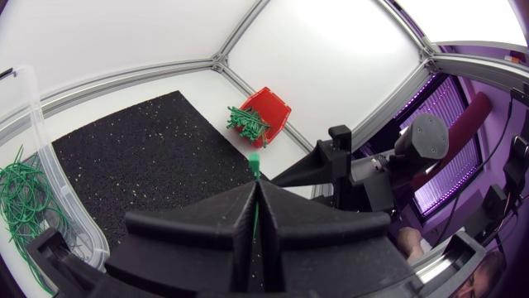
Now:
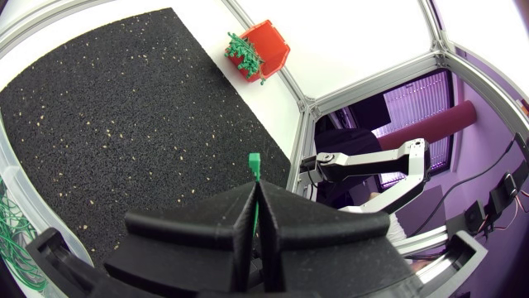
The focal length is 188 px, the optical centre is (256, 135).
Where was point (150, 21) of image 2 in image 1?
[162, 104]
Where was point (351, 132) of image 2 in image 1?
hidden
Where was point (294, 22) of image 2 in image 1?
[290, 83]
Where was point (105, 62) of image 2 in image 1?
[128, 139]
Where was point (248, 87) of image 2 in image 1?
[257, 152]
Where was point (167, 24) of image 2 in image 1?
[176, 106]
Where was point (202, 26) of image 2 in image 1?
[208, 104]
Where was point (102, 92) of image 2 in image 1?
[128, 162]
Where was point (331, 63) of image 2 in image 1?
[332, 112]
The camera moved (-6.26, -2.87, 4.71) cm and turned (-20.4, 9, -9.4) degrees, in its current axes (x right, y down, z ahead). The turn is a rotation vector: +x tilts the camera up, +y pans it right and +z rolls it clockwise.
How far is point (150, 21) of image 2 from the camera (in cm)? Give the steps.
Same point in image 1: (162, 104)
Lens distortion: too large to triangulate
Estimated depth ≈ 31.5 cm
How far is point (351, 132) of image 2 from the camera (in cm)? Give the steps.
Same point in image 1: hidden, so can't triangulate
Estimated depth ≈ 105.5 cm
